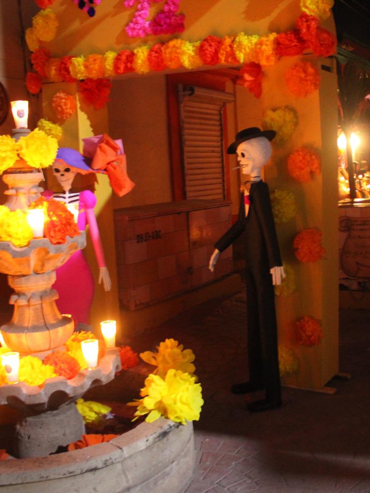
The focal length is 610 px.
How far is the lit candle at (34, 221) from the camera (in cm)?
377.5
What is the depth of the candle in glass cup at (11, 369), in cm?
370.5
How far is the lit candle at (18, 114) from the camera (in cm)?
399.4
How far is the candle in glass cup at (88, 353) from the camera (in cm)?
390.8
